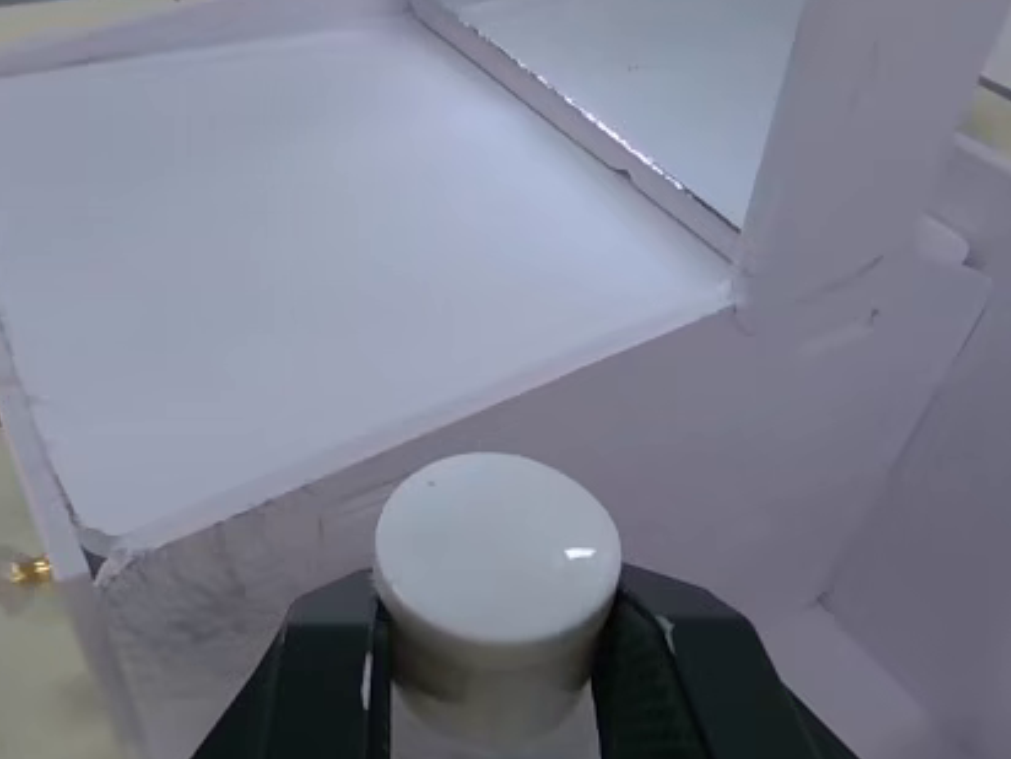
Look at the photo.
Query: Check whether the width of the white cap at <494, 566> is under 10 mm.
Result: no
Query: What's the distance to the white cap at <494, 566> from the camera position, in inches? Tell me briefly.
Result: The white cap at <494, 566> is at a depth of 3.6 in.
